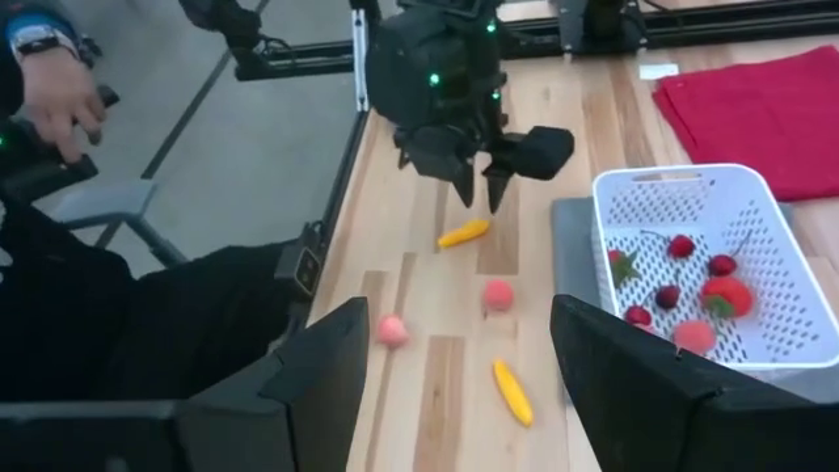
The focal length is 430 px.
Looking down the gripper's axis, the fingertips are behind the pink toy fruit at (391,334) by 27 centimetres.
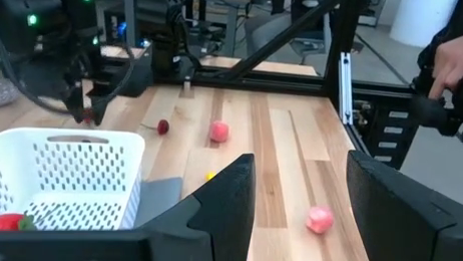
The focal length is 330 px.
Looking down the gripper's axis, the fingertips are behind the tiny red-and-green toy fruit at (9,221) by 15 centimetres.
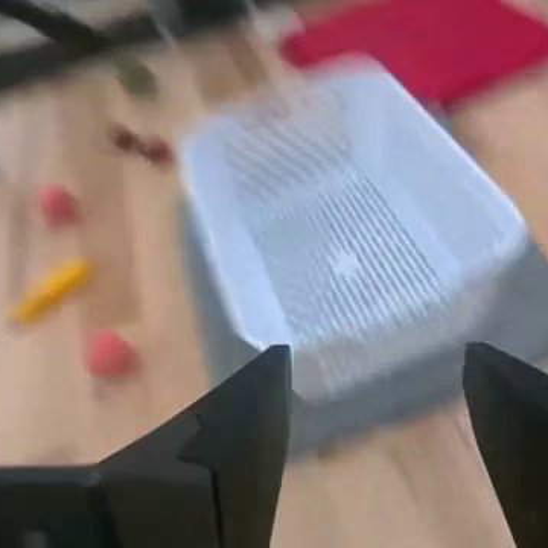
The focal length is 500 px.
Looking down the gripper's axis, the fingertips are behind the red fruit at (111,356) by 18 centimetres.
